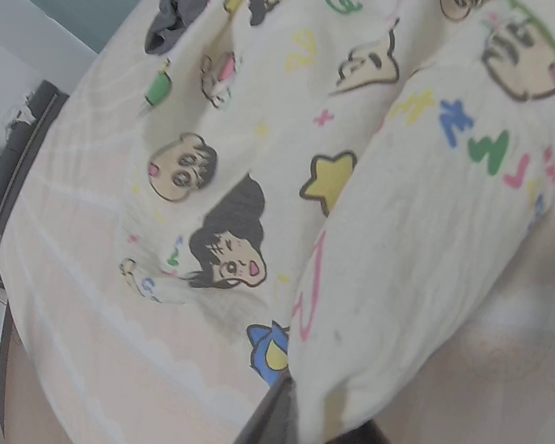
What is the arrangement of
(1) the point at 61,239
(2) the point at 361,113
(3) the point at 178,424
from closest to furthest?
(2) the point at 361,113 < (3) the point at 178,424 < (1) the point at 61,239

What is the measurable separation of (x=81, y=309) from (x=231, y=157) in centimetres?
20.2

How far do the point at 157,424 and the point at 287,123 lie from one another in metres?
0.183

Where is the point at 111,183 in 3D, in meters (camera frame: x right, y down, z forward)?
(-0.175, -0.040, 0.263)

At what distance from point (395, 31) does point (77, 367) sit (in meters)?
0.327

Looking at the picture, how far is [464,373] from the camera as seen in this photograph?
0.065 metres

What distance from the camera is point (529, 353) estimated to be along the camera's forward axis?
58 millimetres

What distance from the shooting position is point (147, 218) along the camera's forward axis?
174 mm

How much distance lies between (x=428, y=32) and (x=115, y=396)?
28.3 centimetres

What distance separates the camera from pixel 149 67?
357 millimetres

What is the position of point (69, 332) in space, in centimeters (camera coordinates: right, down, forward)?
(-20.2, 10.5, 21.8)

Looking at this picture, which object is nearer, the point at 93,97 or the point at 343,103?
the point at 343,103

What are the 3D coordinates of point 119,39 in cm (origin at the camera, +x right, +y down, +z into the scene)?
(-51.5, -57.7, 71.1)

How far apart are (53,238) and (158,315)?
11.79 inches

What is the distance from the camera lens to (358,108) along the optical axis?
0.330 feet

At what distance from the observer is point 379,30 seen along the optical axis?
118 mm

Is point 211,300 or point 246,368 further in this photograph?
point 211,300

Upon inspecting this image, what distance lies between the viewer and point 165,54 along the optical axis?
0.344 meters

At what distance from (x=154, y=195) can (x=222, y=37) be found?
0.112 meters

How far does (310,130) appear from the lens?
13.3cm

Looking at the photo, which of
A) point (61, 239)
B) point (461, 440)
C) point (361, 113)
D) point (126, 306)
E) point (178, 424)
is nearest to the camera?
point (461, 440)

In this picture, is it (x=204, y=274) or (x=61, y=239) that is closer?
(x=204, y=274)

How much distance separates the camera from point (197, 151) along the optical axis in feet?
0.524
